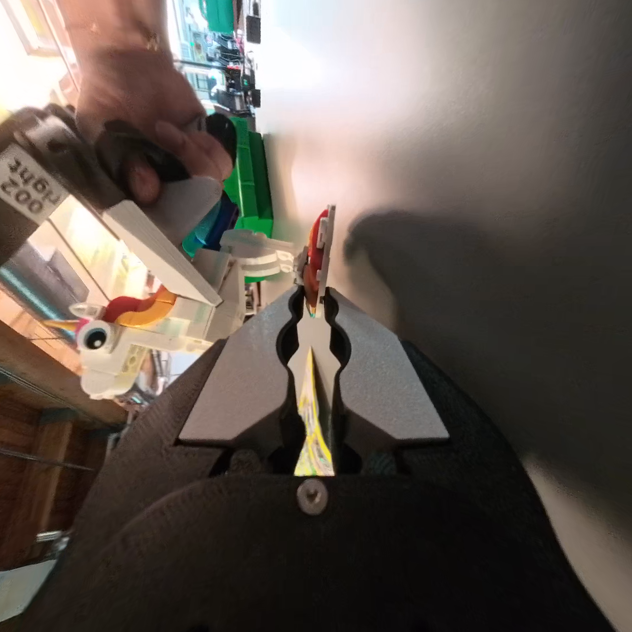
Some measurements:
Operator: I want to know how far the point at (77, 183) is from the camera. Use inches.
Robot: roughly 4.8 in
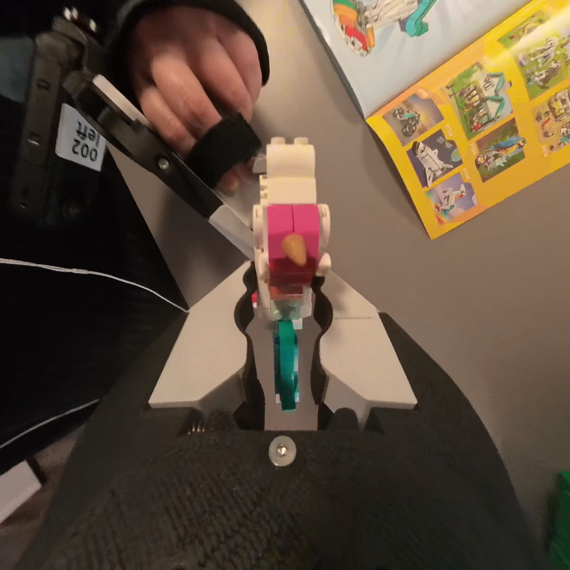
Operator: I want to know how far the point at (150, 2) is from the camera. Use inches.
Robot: roughly 4.6 in
